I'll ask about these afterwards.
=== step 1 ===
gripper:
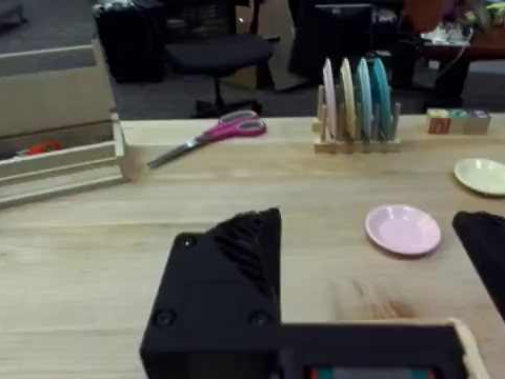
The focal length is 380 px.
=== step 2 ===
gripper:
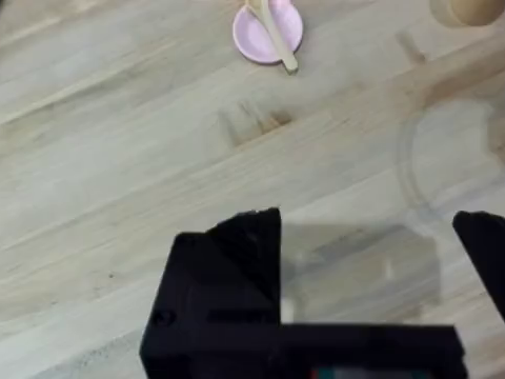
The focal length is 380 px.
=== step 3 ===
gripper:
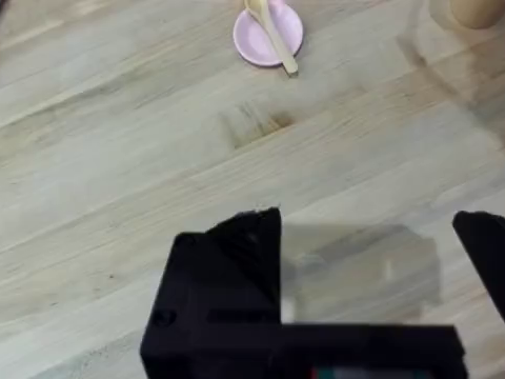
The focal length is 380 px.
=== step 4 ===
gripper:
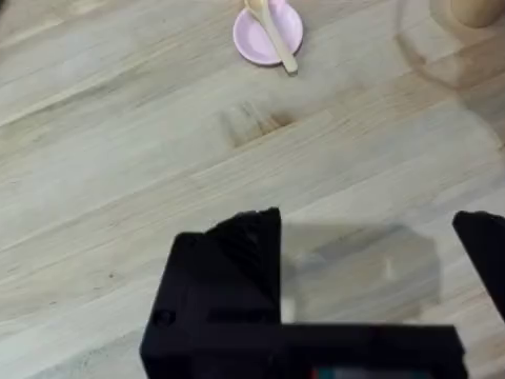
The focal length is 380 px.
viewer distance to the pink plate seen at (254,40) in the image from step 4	44 cm
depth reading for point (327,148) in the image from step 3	42 cm
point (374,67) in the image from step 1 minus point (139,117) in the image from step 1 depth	-206 cm
